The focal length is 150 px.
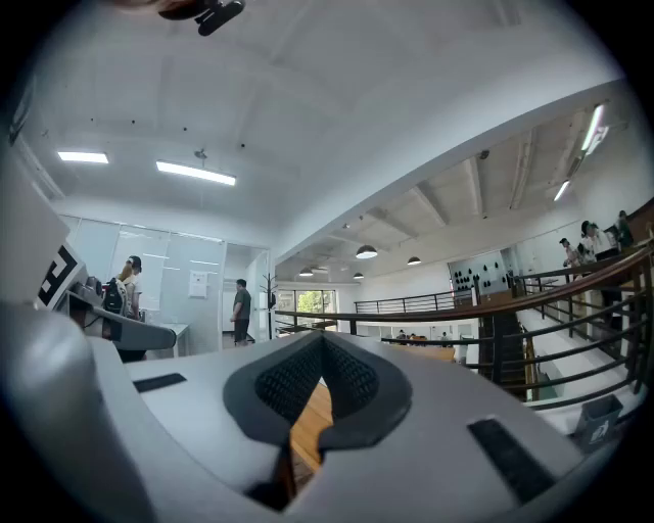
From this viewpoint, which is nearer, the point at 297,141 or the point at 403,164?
the point at 403,164

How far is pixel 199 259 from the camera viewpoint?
2576mm

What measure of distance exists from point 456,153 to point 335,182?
1.532 meters

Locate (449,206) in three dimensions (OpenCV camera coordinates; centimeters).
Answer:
(446.8, -186.7, 462.0)

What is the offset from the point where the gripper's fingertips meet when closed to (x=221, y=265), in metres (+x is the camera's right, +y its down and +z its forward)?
(-2.128, 0.090, 2.691)

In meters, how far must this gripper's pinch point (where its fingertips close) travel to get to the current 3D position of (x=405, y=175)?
1.594

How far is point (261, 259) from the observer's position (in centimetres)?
357.6

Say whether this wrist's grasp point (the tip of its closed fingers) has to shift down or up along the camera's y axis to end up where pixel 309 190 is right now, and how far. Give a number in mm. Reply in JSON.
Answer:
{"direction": "up", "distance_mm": 1310}

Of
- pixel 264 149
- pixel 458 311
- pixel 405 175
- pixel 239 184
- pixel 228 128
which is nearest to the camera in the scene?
pixel 458 311

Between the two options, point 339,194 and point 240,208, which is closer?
point 339,194

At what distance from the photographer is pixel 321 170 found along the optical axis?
248.7 centimetres

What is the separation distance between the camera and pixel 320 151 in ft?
8.391

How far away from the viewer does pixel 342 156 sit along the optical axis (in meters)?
2.039

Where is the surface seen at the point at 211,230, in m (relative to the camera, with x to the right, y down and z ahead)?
(-2.482, -0.597, 2.861)

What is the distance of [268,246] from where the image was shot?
11.532 feet

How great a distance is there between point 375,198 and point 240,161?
2.770 meters

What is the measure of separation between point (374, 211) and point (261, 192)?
3423 mm

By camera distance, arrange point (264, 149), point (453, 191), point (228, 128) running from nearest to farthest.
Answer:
point (228, 128), point (264, 149), point (453, 191)

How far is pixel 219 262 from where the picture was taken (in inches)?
110.04

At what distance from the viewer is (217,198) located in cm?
302.2

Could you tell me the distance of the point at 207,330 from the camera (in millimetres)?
2330

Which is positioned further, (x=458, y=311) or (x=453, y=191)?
(x=453, y=191)

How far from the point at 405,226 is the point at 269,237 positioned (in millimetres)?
5242

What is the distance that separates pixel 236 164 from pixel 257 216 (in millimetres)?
1280

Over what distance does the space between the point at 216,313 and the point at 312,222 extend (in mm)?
2494

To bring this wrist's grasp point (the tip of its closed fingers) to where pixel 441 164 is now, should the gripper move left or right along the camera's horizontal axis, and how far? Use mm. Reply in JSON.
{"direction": "right", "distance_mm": 1049}

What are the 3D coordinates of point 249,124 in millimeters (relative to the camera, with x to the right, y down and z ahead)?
(-1276, -2240, 1944)
